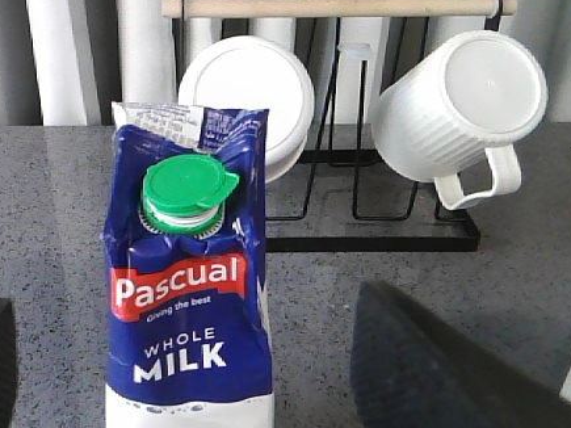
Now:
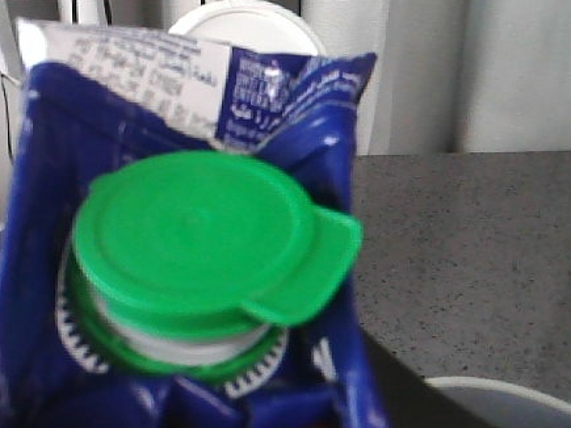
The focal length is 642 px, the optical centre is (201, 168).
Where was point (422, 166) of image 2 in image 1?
hidden
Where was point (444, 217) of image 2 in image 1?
[551, 173]
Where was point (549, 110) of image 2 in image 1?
out of view
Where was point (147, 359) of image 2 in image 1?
moved
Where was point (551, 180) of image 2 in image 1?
out of view
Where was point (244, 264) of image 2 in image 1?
moved
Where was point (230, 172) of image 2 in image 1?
moved
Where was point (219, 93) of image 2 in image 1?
moved
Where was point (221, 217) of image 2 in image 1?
moved
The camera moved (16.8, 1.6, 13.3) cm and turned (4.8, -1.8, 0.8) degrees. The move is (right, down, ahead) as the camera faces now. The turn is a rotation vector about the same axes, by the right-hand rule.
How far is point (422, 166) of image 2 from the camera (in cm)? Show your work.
In image 1: hidden, so can't triangulate
Depth ≈ 50.7 cm
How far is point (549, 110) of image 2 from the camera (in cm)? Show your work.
In image 1: out of view, so can't triangulate
Depth ≈ 50.8 cm
